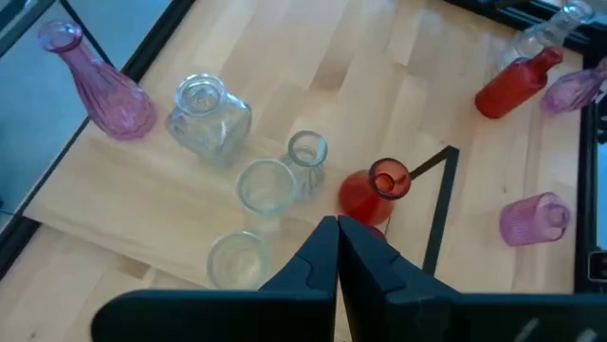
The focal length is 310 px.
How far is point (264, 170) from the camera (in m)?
0.249
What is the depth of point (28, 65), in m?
1.334
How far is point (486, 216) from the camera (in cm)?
46.0
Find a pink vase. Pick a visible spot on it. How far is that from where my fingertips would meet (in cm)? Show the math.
Where the fingertips would meet: at (334, 227), depth ≈ 11.0 cm
Pink vase: at (119, 104), depth ≈ 34.3 cm
Forward = object depth − fingertip depth = 34.3 − 11.0 = 23.3 cm
Right of the fingertips ≈ -22.1 cm
Down from the fingertips ≈ -9.7 cm
Straight-line distance = √(forward² + right² + down²) = √(23.3² + (-22.1)² + (-9.7)²) = 33.5 cm
